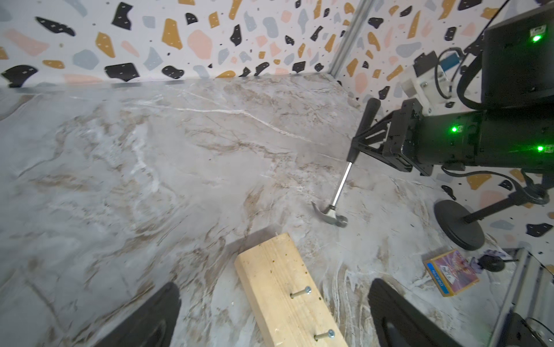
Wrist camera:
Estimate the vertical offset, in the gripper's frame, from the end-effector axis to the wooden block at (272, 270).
Shift 12.3 cm down.
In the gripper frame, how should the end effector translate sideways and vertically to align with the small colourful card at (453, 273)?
Move 33.2 cm right and 21.7 cm down.
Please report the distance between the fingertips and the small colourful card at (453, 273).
It measures 43.7 cm.
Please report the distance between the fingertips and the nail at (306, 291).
It measures 17.1 cm.
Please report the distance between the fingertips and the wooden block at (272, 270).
It measures 16.7 cm.
